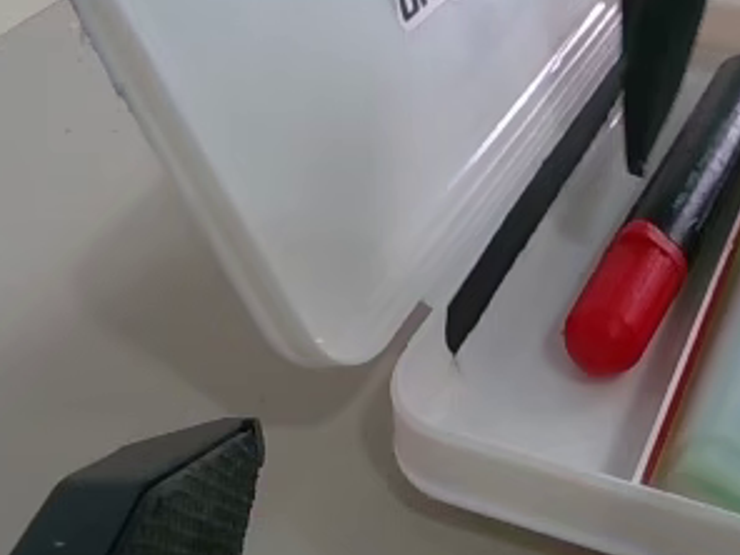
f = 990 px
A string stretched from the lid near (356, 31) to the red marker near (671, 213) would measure 6.6 cm.
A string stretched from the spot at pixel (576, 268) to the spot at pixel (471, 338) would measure 3.1 cm.
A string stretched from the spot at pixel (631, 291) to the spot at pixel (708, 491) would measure 4.4 cm.
